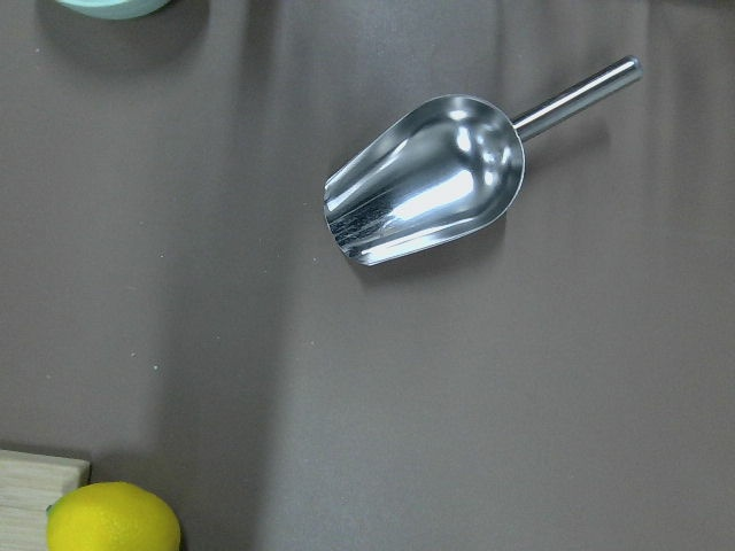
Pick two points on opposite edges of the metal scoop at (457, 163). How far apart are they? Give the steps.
True span ~ 23.5 cm
Edge pixels: (336, 244), (585, 78)
Span in the image = sqrt((585 - 336)**2 + (244 - 78)**2) = 299 px
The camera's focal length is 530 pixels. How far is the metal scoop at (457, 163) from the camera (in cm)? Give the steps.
Distance from the camera = focal length * true span / span in the image = 530 * 23.5 / 299 = 41.7 cm
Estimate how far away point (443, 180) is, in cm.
38.2
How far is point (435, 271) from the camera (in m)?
0.405
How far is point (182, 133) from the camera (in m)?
0.408
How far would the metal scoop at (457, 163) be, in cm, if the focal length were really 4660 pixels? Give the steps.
Distance from the camera = focal length * true span / span in the image = 4660 * 23.5 / 299 = 366.3 cm
